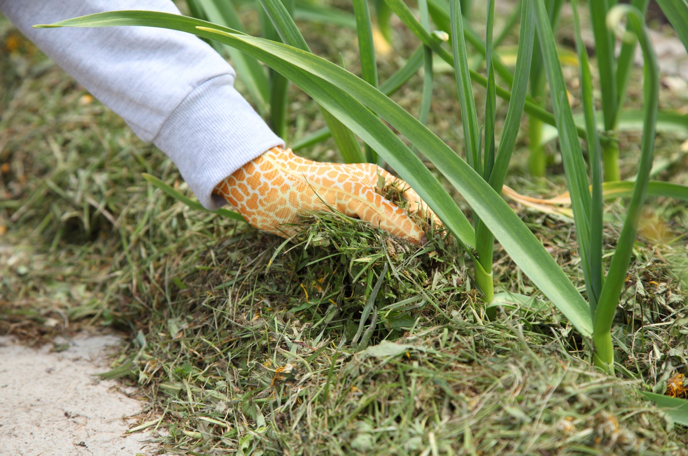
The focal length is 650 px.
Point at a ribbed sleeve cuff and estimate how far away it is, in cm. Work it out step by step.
Position in the image: (213, 136)
Opposite edges: (190, 187), (232, 77)
Apparent size = √((232 − 190)² + (187 − 77)²) = 118 px
Physical size ≈ 9.1 cm
Depth = focal length × physical size ÷ apparent size = 650 × 9.1 ÷ 118 = 50.1 cm
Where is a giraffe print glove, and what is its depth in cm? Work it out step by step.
Position in the image: (318, 191)
Opposite edges: (219, 183), (434, 215)
Apparent size = √((434 − 219)² + (215 − 183)²) = 217 px
Physical size ≈ 16.8 cm
Depth = focal length × physical size ÷ apparent size = 650 × 16.8 ÷ 217 = 50.3 cm
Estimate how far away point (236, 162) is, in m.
0.493
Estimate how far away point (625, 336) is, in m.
0.487
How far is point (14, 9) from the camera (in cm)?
52.4
